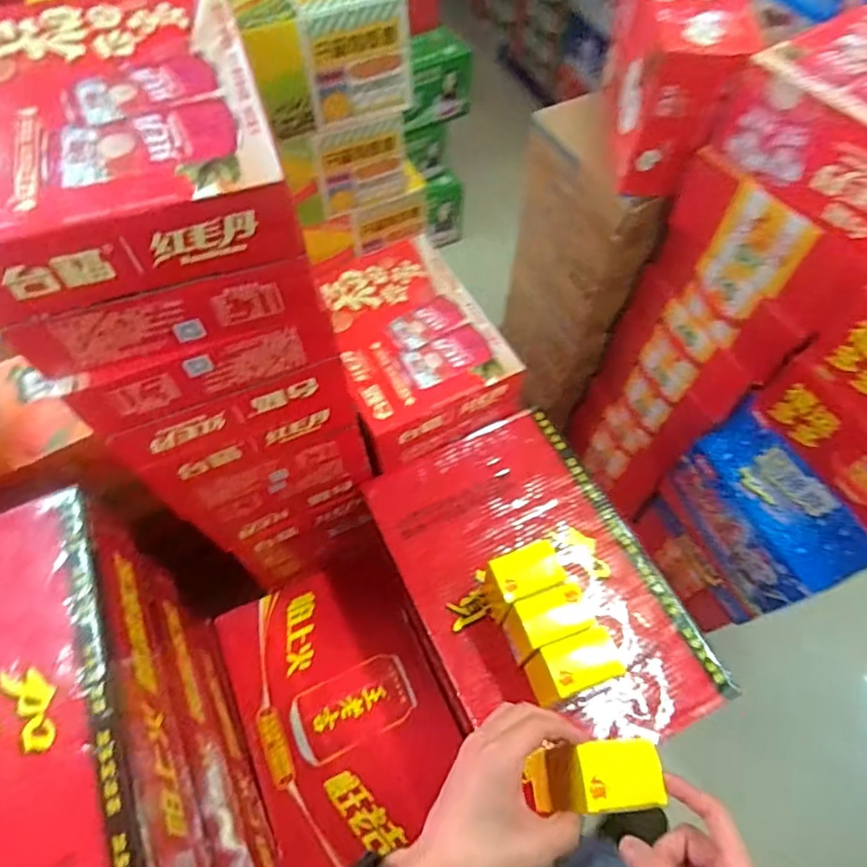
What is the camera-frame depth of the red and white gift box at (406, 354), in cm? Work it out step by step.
Opposite edges: (395, 241), (460, 438)
Physical size across the line of sight ≈ 28.2 cm
Size in pixels = √((460 − 395)² + (438 − 241)²) = 207 px
Focal length ≈ 570 px
Distance = focal length × physical size / size in pixels = 570 × 28.2 / 207 = 77.7 cm
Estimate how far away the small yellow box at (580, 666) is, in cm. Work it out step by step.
Opposite edges: (529, 684), (616, 645)
Physical size across the line of sight ≈ 9.4 cm
Size in pixels = √((616 − 529)² + (684 − 645)²) = 95 px
Distance = focal length × physical size / size in pixels = 570 × 9.4 / 95 = 56.4 cm
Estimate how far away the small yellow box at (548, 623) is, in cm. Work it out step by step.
Opposite edges: (506, 638), (584, 596)
Physical size across the line of sight ≈ 9.2 cm
Size in pixels = √((584 − 506)² + (638 − 596)²) = 89 px
Distance = focal length × physical size / size in pixels = 570 × 9.2 / 89 = 58.9 cm
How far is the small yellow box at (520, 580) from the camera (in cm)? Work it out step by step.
Opposite edges: (487, 597), (557, 553)
Physical size across the line of sight ≈ 8.9 cm
Size in pixels = √((557 − 487)² + (597 − 553)²) = 83 px
Distance = focal length × physical size / size in pixels = 570 × 8.9 / 83 = 61.1 cm
